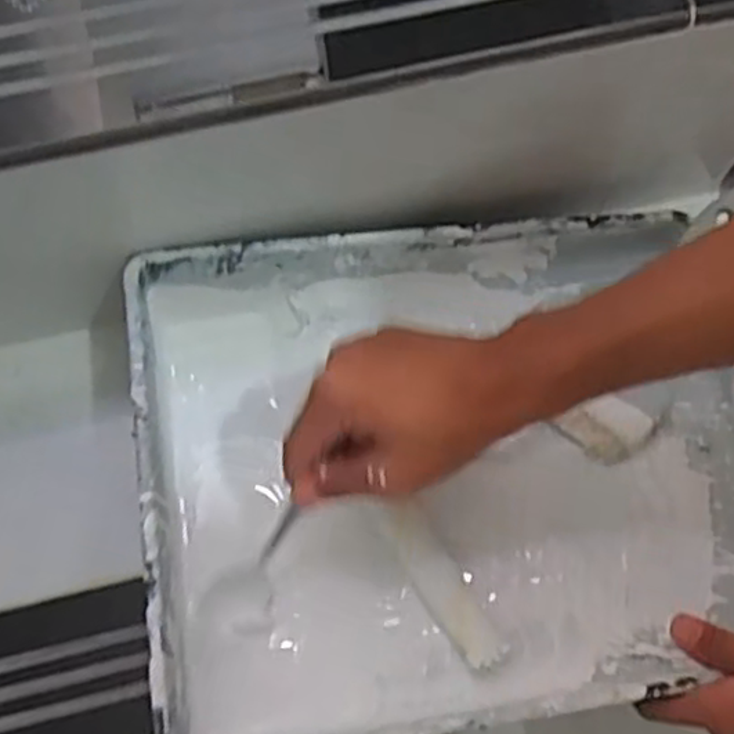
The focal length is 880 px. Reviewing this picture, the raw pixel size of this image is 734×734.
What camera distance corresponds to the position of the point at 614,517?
0.510m

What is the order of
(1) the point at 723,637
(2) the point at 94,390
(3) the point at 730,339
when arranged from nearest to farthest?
(3) the point at 730,339
(1) the point at 723,637
(2) the point at 94,390

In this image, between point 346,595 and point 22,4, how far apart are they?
0.347 m

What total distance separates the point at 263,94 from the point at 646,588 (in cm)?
33.5

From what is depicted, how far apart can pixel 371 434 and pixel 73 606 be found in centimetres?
23.0

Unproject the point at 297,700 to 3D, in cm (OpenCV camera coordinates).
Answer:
(-3.8, 18.2, 48.2)

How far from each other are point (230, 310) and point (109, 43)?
0.647ft

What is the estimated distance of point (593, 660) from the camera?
1.571 ft

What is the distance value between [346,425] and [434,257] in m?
0.173

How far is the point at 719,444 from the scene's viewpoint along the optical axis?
1.735ft

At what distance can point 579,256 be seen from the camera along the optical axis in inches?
22.57

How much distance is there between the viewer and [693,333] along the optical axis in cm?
37.9

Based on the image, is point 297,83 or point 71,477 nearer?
point 297,83

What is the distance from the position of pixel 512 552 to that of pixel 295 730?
152mm

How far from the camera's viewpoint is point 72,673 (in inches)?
19.86

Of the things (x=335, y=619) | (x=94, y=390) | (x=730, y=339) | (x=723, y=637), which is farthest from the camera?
(x=94, y=390)

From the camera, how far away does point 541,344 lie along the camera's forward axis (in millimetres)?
398

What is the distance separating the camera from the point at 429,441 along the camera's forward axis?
0.403m

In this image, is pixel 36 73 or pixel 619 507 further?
pixel 619 507

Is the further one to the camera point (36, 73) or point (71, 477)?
point (71, 477)

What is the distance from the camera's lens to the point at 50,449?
54.5 centimetres

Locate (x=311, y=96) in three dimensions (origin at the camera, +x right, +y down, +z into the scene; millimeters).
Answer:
(-26, -127, 415)

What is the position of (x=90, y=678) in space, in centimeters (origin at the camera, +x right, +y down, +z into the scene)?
(-15.7, 17.7, 50.4)
